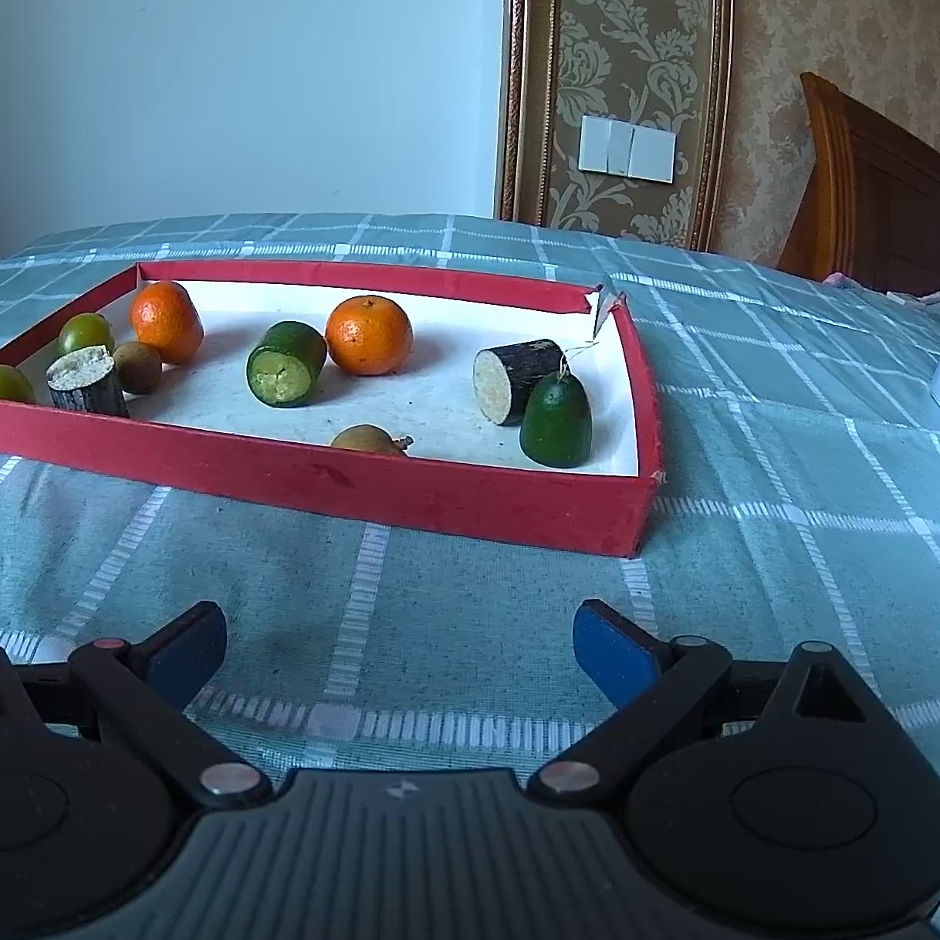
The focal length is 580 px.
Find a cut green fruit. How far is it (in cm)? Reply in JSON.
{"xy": [289, 358], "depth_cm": 24.8}
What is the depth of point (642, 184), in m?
0.781
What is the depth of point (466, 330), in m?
0.328
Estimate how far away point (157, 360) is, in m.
0.271
